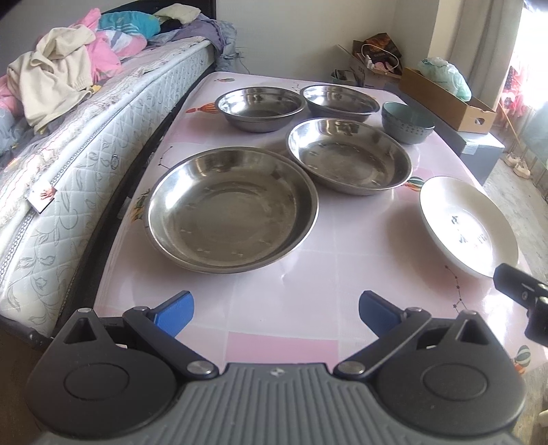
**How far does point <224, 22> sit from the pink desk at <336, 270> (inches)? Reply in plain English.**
The vector from the pink desk at <336, 270> to point <224, 22> has a length of 71.0 in.

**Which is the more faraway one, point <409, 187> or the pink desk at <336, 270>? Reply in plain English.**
Of the pair point <409, 187> and the pink desk at <336, 270>, the one farther out is point <409, 187>.

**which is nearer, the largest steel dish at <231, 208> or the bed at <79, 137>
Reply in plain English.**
Between the largest steel dish at <231, 208> and the bed at <79, 137>, the lens is nearest to the largest steel dish.

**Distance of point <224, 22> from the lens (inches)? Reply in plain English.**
Measured from the camera, point <224, 22> is 49.1 in away.

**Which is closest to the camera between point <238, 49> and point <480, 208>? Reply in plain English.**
The nearer to the camera, of point <238, 49> and point <480, 208>, is point <480, 208>.

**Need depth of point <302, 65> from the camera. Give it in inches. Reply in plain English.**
The distance from the camera to point <302, 65> is 66.0 in.

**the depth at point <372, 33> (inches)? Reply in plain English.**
The scene depth at point <372, 33> is 55.1 in.

